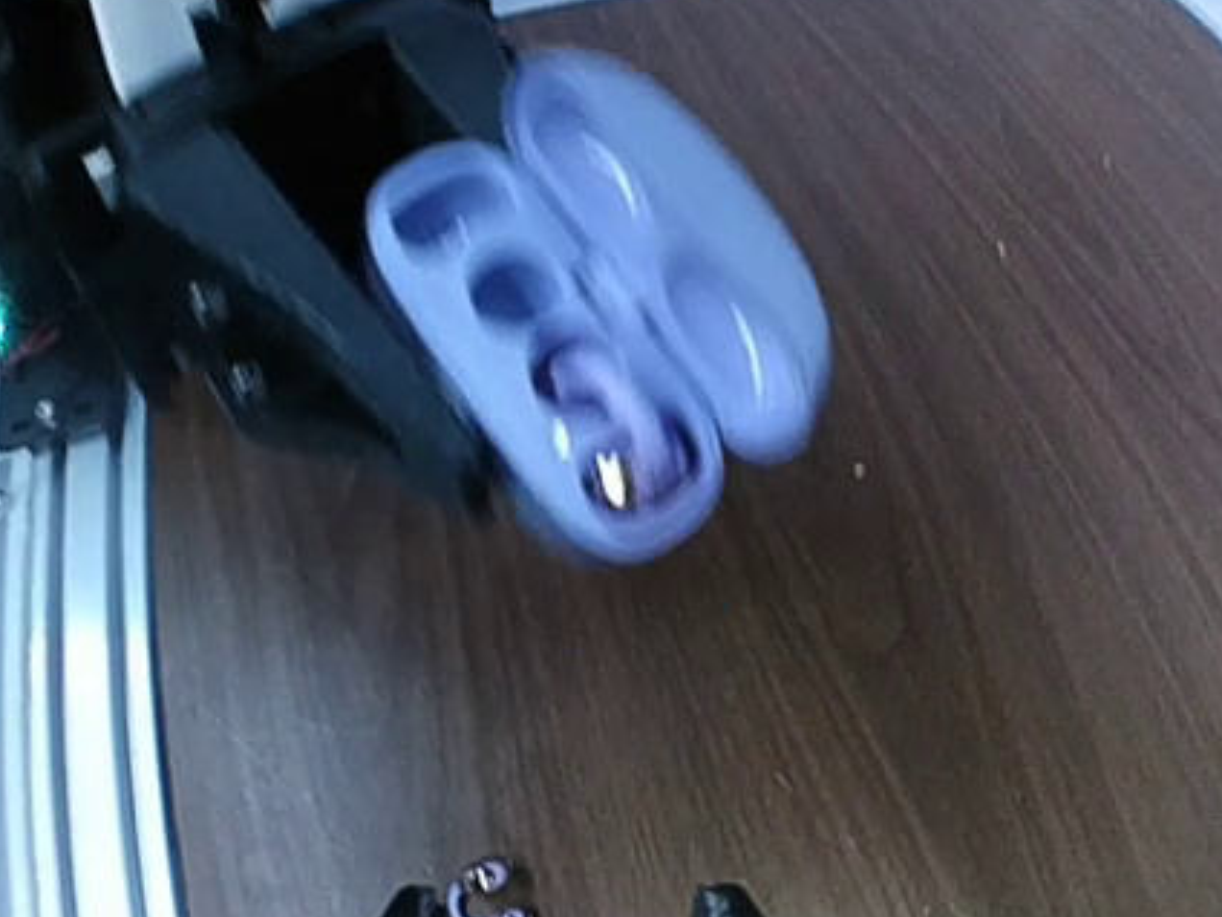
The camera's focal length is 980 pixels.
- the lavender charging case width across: 1.9 in.
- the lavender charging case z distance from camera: 5.4 in.
